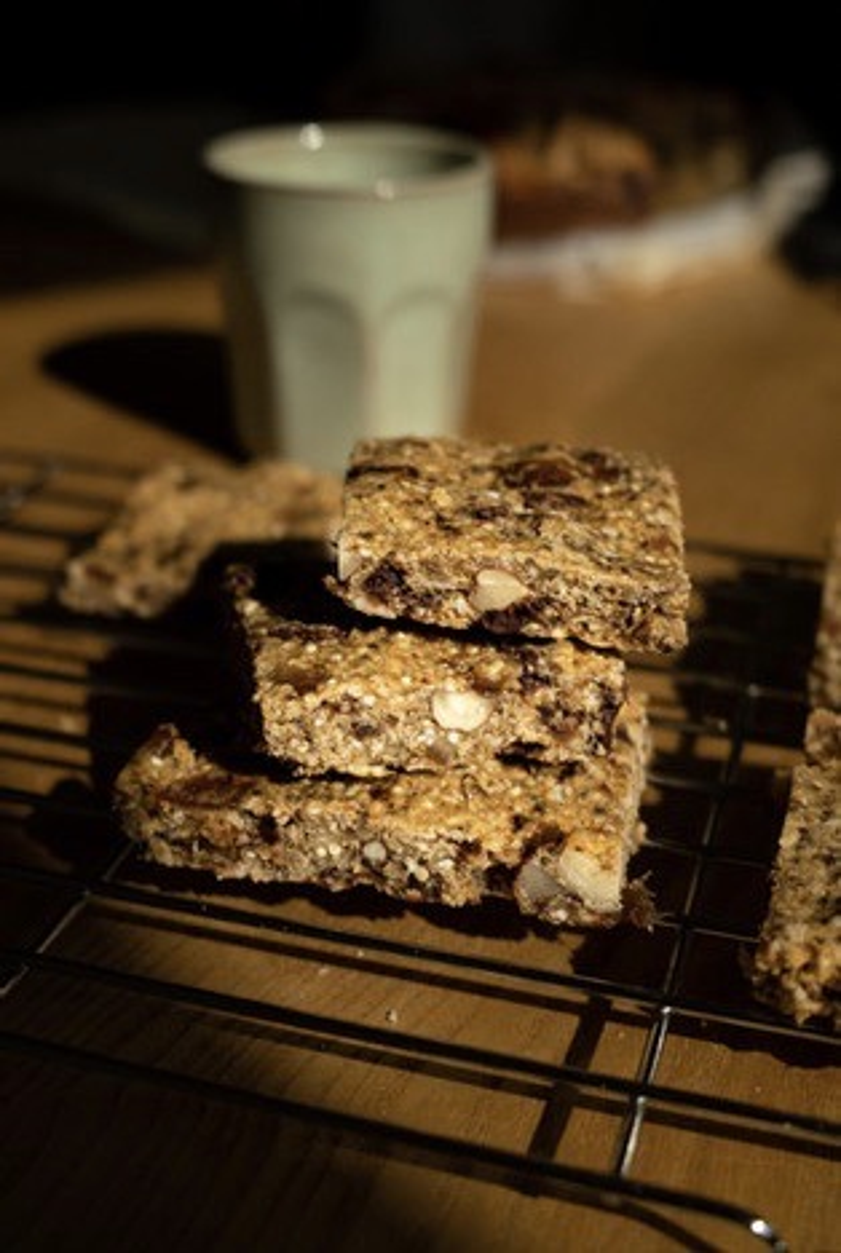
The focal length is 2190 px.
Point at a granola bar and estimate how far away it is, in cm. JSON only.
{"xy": [405, 828], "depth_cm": 39.5}
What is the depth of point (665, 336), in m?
0.73
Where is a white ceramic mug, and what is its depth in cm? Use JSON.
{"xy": [349, 282], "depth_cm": 55.8}
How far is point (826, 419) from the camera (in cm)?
64.8
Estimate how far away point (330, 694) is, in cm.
40.1
